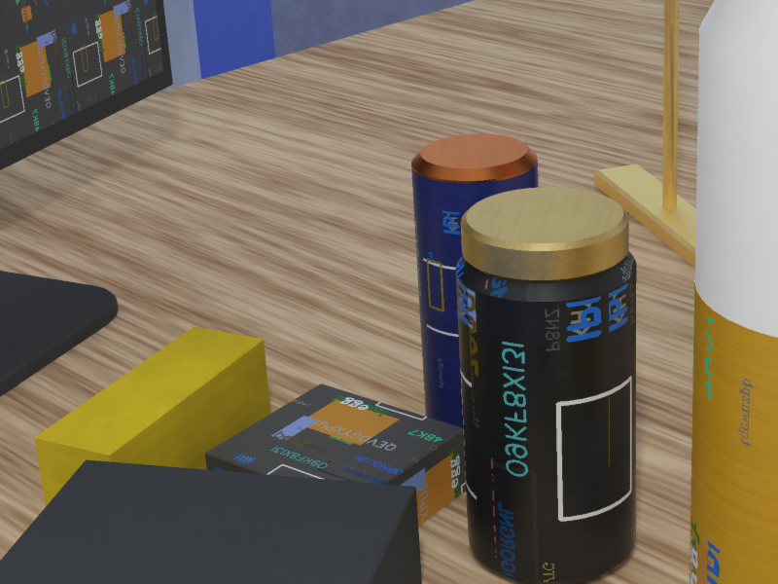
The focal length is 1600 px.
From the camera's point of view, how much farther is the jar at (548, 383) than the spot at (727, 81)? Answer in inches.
approx. 5.4 in
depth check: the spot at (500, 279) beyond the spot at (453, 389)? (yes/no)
no
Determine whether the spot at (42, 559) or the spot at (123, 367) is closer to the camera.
the spot at (42, 559)
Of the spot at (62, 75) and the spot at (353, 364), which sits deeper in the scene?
the spot at (62, 75)
